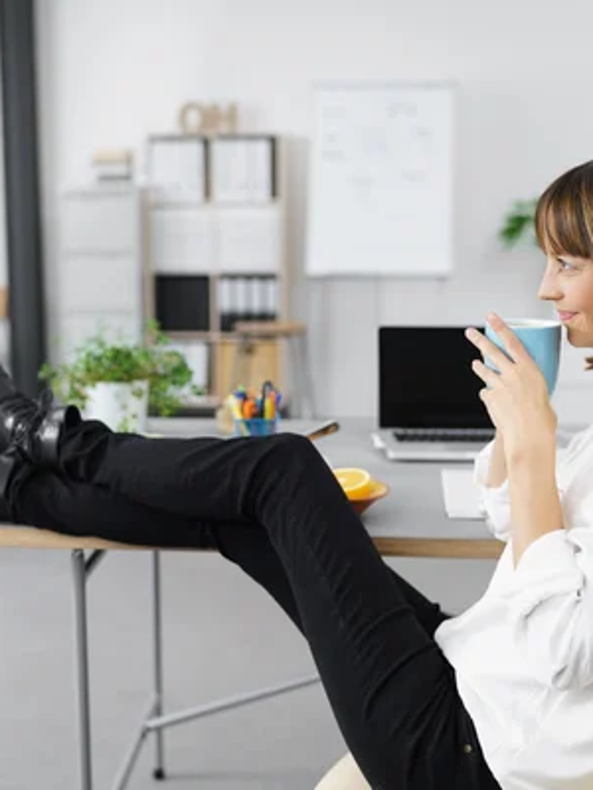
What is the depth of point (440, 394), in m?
2.119
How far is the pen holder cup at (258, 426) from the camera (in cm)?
191.2
